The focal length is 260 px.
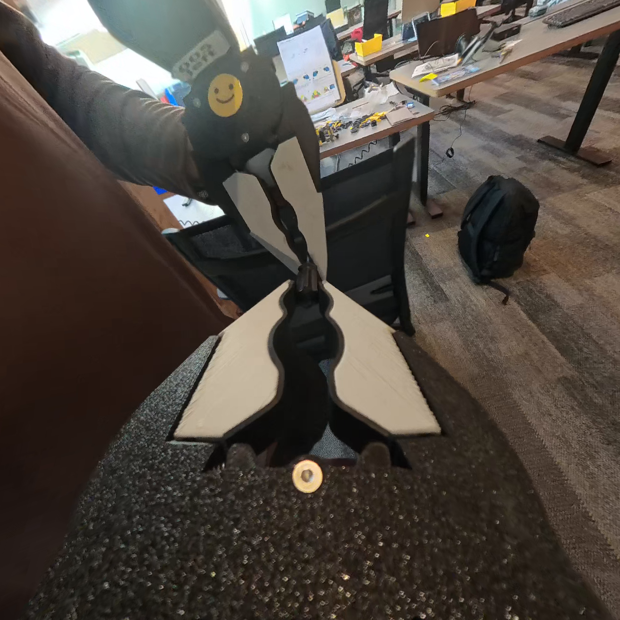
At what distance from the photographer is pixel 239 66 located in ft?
0.573

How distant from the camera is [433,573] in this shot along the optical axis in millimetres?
40

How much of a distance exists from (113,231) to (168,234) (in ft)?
0.831

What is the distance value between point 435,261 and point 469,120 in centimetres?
211.9

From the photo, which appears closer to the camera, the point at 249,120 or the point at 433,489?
the point at 433,489

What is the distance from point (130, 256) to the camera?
0.731 feet

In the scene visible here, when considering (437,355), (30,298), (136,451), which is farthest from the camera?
(437,355)

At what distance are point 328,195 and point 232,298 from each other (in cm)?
34.3

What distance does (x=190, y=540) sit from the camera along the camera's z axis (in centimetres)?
4.3

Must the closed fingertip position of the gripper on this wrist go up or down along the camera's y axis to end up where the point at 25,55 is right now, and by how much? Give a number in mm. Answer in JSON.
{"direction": "up", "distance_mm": 230}

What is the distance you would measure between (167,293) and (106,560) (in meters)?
0.245

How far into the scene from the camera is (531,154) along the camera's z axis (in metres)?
1.959

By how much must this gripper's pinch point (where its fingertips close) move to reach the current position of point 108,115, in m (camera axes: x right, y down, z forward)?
(-0.215, -0.195, 0.126)

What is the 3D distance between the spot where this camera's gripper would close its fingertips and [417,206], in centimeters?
212.7

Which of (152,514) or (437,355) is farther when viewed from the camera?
(437,355)

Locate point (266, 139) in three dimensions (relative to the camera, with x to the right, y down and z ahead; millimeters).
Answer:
(-31, -121, 184)

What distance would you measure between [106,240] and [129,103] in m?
0.183

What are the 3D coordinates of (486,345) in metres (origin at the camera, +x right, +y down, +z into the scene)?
(0.786, 0.159, 1.160)

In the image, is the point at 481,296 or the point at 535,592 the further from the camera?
the point at 481,296

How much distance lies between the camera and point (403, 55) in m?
2.485

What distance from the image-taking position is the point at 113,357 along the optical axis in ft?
0.625

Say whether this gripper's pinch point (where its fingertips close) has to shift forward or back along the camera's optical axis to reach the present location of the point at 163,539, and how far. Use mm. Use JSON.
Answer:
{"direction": "back", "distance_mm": 110}

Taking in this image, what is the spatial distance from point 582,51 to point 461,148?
2233 millimetres

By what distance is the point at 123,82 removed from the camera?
14.065 ft

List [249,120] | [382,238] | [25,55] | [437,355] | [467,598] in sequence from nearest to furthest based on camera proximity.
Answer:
[467,598] → [249,120] → [25,55] → [382,238] → [437,355]

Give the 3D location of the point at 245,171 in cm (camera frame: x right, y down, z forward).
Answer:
(-4.9, -10.6, 20.0)

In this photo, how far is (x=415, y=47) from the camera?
8.058ft
